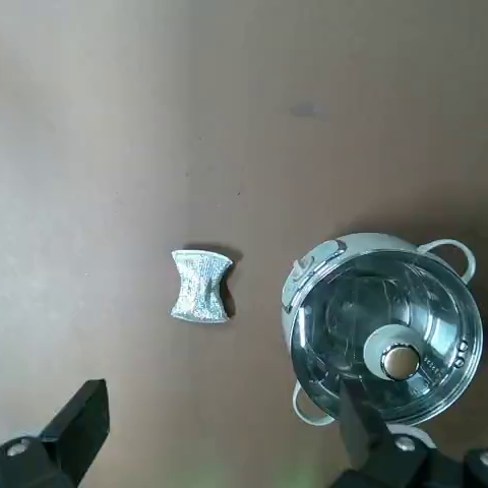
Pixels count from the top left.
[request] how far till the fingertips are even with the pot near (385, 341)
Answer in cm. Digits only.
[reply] 28.3
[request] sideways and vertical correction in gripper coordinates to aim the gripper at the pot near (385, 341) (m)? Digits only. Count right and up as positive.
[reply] 0.163, -0.087
